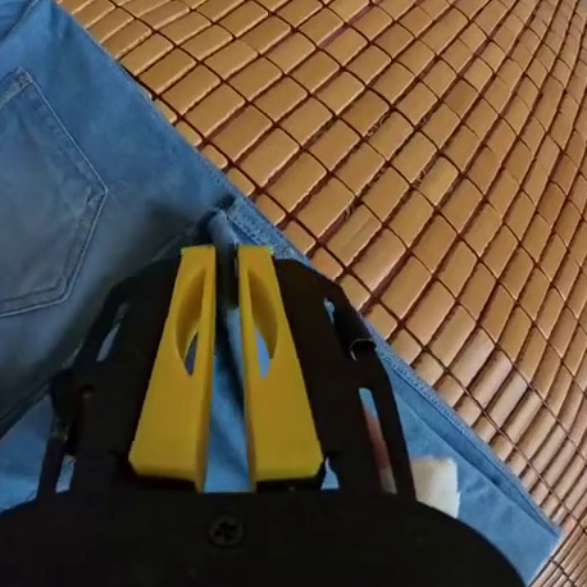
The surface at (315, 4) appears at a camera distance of 23 cm.
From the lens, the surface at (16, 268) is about 17 cm away.
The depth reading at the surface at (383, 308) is 23 cm.
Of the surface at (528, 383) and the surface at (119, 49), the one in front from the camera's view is the surface at (119, 49).
